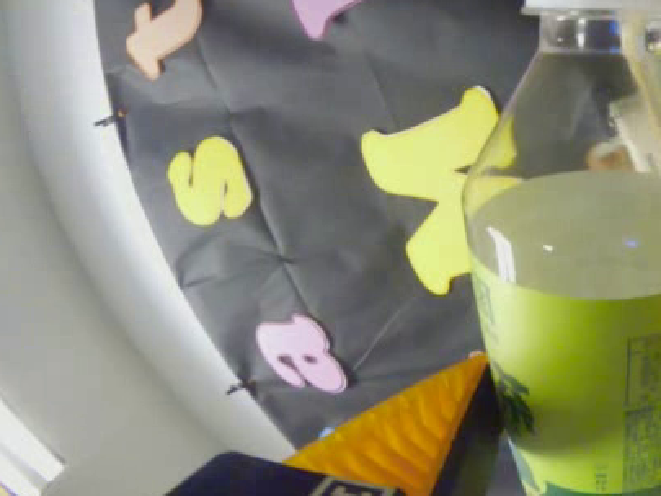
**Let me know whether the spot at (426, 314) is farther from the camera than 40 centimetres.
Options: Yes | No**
Yes

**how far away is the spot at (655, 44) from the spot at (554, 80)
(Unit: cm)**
2.0 centimetres

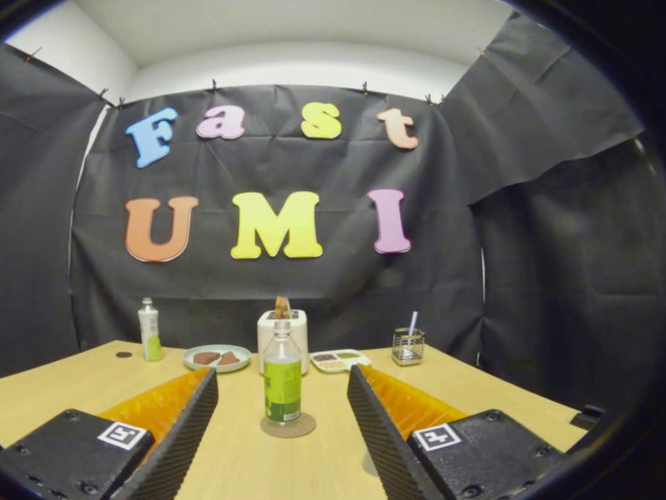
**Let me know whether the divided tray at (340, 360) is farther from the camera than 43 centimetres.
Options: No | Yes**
Yes

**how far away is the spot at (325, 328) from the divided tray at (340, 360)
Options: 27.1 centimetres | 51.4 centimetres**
27.1 centimetres

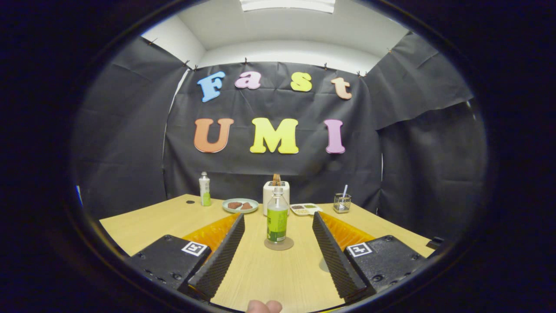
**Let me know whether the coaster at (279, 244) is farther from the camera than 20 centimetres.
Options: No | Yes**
Yes

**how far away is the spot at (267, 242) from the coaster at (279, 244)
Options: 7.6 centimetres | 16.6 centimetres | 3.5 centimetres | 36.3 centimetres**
3.5 centimetres

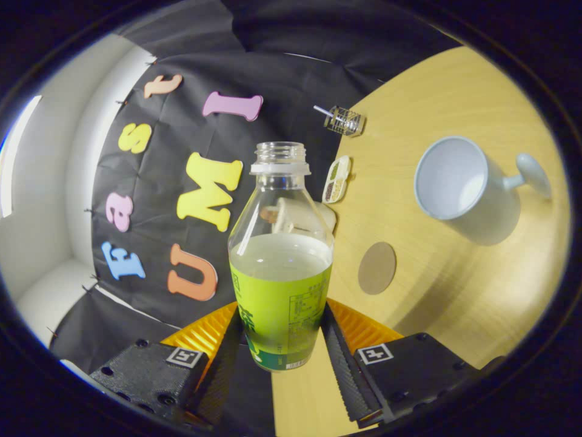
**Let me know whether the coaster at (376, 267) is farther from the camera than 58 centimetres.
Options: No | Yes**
No

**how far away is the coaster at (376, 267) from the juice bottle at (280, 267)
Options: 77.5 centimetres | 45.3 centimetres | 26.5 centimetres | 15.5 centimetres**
26.5 centimetres

